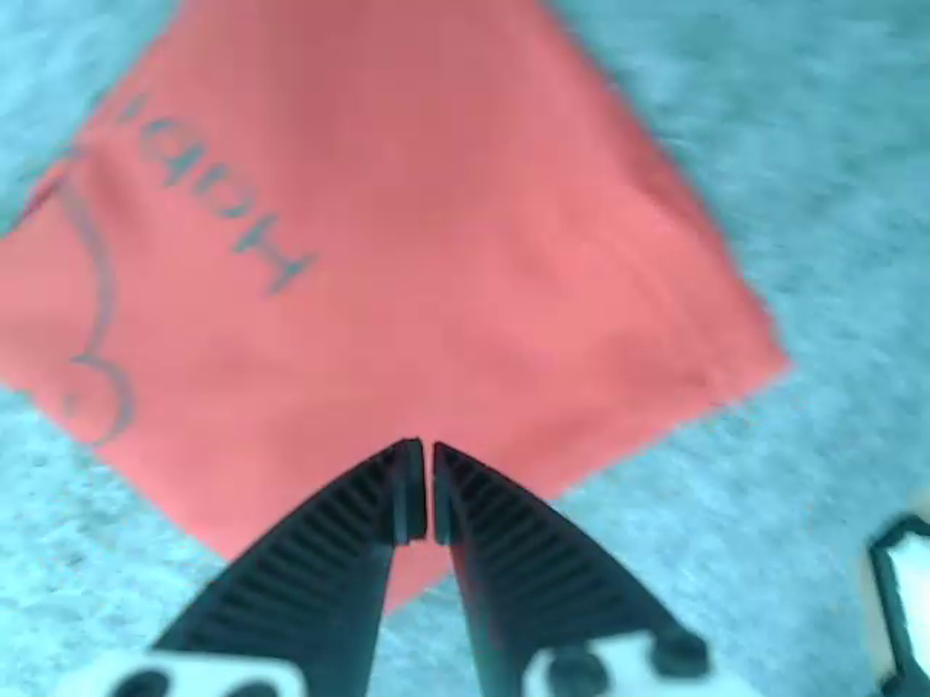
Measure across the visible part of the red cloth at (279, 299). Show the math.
Physical span ≈ 19.2 cm
Endpoints: (57, 419), (629, 111)
Span in pixels = sqrt((629 - 57)^2 + (419 - 111)^2) = 650 px
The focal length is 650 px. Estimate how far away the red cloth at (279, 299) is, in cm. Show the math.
Depth = focal length * physical span / span in pixels = 650 * 19.2 / 650 = 19.2 cm
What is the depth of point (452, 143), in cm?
17.8
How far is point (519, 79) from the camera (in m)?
0.172
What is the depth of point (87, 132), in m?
0.178
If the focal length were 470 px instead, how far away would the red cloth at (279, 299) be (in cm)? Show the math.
Depth = focal length * physical span / span in pixels = 470 * 19.2 / 650 = 13.9 cm
